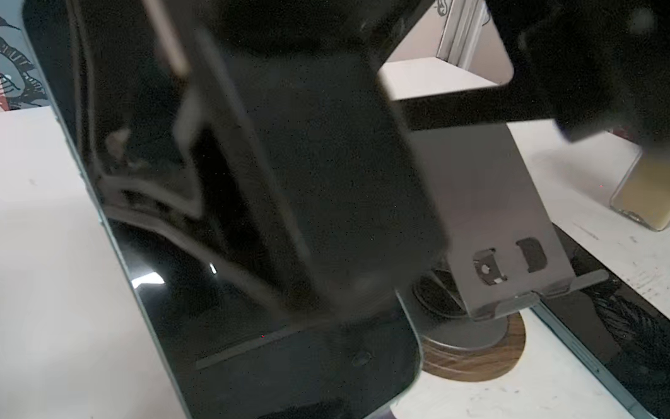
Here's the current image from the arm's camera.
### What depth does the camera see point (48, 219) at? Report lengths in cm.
I'd estimate 26.6 centimeters.

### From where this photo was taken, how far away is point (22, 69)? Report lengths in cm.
40.2 centimeters from the camera.

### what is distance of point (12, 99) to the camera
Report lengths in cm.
It's roughly 40.5 centimeters from the lens.

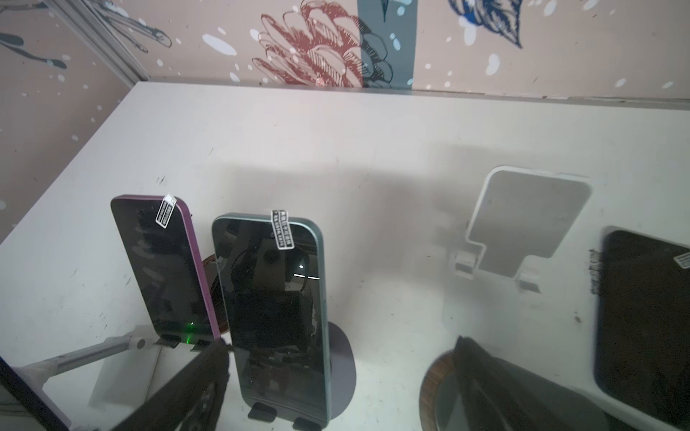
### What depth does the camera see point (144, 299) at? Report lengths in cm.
I'd estimate 23.6 centimeters.

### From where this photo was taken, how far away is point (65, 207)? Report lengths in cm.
40.9 centimeters from the camera.

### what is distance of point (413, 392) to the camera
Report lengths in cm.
It's roughly 22.6 centimeters from the lens.

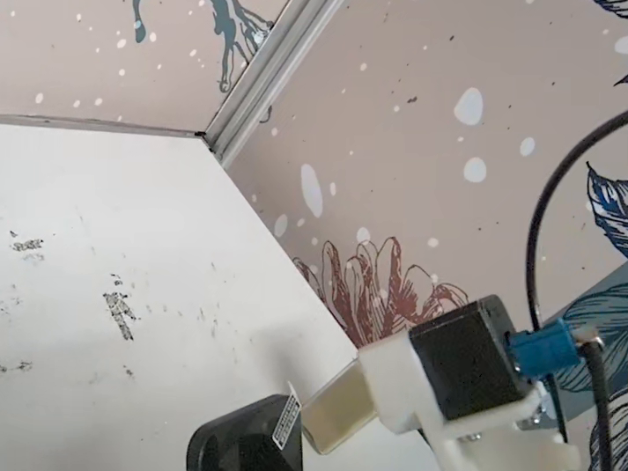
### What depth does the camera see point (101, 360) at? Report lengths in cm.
I'd estimate 42.0 centimeters.

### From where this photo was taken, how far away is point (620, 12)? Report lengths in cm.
61.6 centimeters from the camera.

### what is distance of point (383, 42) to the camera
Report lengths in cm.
It's roughly 73.2 centimeters from the lens.

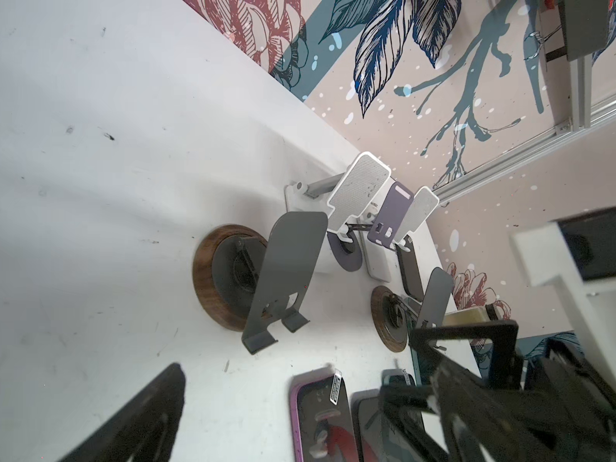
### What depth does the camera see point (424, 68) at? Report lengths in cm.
I'd estimate 52.2 centimeters.

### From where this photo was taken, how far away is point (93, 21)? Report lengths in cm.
23.3 centimeters from the camera.

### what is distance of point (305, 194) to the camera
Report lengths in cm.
It's roughly 36.2 centimeters from the lens.

